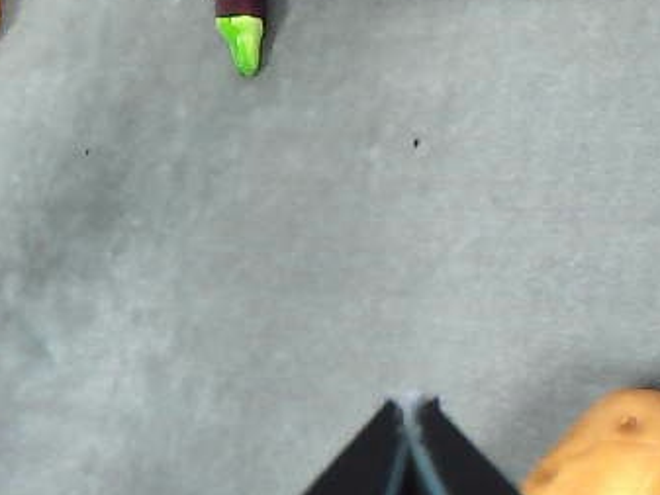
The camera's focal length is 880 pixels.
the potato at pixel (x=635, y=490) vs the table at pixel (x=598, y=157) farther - The table
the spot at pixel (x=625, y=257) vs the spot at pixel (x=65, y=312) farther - The spot at pixel (x=65, y=312)
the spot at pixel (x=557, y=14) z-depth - 400 millimeters
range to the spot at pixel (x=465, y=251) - 385 millimeters
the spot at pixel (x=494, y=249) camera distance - 378 millimeters
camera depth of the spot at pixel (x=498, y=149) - 392 millimeters
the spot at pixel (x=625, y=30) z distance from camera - 380 millimeters
